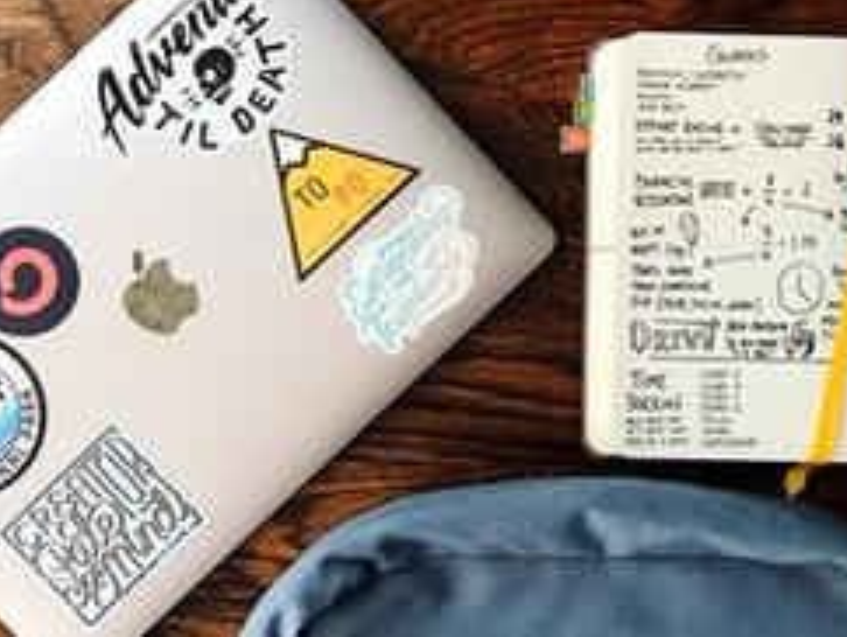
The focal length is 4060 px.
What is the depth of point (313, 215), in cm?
196.4
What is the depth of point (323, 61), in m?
1.969
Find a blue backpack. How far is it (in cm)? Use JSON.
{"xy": [600, 568], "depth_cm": 194.1}
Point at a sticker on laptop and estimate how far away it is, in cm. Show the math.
Position in the image: (103, 526)
Edge pixels: (40, 579), (162, 474)
Span in the image = √((162 - 40)² + (579 - 474)²) = 161 px
Real span ≈ 7.8 cm
Depth = focal length × real span / span in the image = 4060 × 7.8 / 161 = 196.7 cm
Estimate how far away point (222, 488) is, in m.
1.962
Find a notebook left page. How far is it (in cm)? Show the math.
Position in the image: (736, 246)
Edge pixels: (733, 36), (736, 456)
Span in the image = √((736 - 733)² + (456 - 36)²) = 420 px
Real span ≈ 20.5 cm
Depth = focal length × real span / span in the image = 4060 × 20.5 / 420 = 198.2 cm
